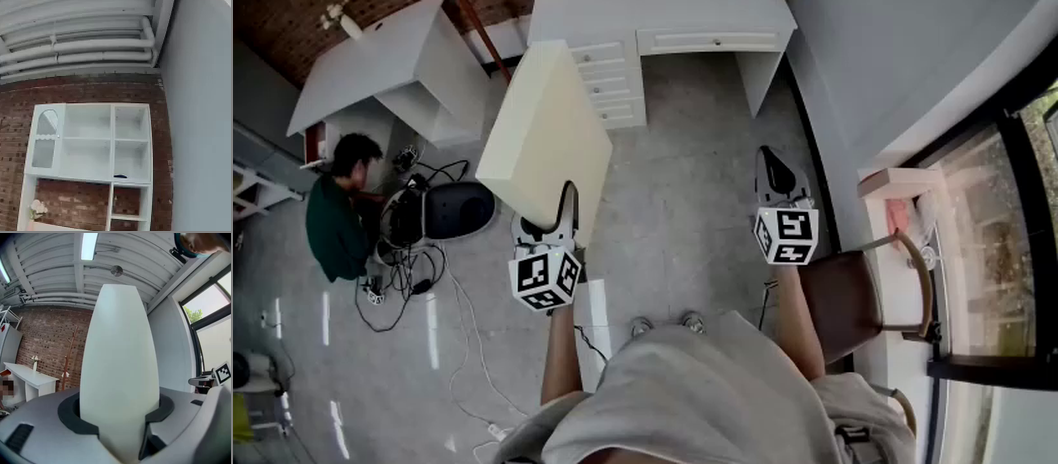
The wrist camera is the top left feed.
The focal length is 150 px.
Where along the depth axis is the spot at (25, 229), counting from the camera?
Somewhere near 85.5cm.

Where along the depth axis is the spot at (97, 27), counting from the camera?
Somewhere near 180.7cm.

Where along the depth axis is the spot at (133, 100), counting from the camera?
Somewhere near 180.0cm.

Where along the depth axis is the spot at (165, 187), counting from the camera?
Somewhere near 138.9cm.

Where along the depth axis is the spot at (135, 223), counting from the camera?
Somewhere near 119.4cm.

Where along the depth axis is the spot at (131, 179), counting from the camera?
Somewhere near 108.0cm.

